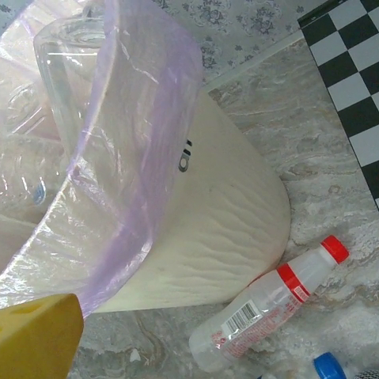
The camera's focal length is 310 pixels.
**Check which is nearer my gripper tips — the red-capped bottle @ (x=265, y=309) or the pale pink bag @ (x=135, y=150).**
That would be the pale pink bag.

